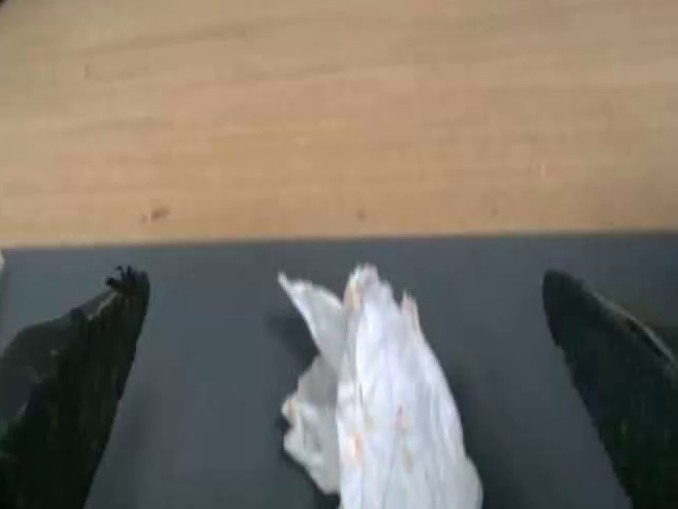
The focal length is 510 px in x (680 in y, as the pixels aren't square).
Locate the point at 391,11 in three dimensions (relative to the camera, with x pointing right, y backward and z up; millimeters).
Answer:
(30, -302, 106)

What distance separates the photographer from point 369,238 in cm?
19.7

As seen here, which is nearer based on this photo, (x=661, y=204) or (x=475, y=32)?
(x=661, y=204)

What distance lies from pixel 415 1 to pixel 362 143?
10.8cm

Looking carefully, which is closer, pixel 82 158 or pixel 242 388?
pixel 242 388

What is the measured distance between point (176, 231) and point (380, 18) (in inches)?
6.23

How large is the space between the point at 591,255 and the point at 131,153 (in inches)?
7.98

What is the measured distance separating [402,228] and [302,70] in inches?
4.22

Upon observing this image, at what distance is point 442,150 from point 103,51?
212 mm

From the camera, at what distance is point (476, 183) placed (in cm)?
21.2

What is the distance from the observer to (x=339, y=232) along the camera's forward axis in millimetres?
201

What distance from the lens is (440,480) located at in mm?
125

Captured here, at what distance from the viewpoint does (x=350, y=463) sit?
118 millimetres

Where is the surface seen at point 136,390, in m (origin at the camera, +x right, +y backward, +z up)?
(-0.068, -0.165, -0.034)

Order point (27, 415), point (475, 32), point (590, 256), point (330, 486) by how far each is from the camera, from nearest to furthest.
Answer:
1. point (27, 415)
2. point (330, 486)
3. point (590, 256)
4. point (475, 32)

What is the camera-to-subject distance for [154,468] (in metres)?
0.149

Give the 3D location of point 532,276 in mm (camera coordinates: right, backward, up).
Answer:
(67, -181, -6)

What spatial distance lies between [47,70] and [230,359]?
21.8 cm

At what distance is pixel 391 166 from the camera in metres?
0.223

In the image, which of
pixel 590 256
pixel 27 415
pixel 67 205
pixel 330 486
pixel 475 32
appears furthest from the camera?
pixel 475 32

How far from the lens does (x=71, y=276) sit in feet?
0.647

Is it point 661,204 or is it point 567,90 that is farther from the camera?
point 567,90

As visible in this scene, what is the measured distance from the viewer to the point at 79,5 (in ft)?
1.130
